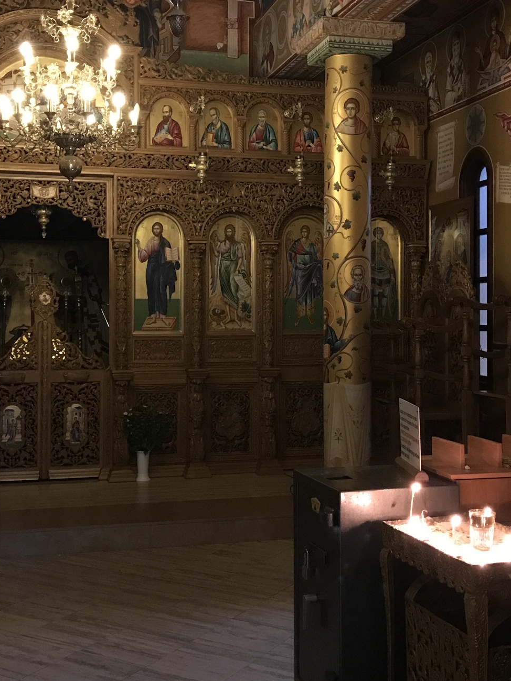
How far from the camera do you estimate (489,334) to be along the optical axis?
8934 mm

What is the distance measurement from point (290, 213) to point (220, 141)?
1128mm

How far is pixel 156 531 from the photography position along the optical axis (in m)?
7.19

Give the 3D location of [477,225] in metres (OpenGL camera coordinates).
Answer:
(2.34, 1.22, -9.29)

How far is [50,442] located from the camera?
922 cm

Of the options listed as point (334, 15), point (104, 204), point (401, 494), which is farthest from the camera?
point (104, 204)

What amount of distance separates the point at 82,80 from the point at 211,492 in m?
4.09

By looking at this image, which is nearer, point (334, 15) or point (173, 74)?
point (334, 15)

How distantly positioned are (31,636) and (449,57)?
293 inches

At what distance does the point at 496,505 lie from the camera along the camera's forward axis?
4.12 meters

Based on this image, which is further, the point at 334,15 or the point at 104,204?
the point at 104,204

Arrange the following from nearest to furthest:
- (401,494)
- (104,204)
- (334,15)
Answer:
(401,494), (334,15), (104,204)

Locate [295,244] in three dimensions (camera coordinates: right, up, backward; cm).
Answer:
(46, 110, -995)

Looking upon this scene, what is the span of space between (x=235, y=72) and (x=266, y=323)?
3.46m

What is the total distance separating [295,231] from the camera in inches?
392

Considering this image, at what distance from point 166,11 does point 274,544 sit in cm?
694

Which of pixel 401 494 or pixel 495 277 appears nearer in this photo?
pixel 401 494

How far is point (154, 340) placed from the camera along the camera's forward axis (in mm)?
9528

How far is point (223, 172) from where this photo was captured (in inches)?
377

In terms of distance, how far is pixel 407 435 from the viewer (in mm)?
4239

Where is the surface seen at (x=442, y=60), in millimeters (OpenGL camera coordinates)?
(2095, 3152, -9814)

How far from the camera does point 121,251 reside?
9342 mm

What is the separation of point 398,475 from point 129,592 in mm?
2550
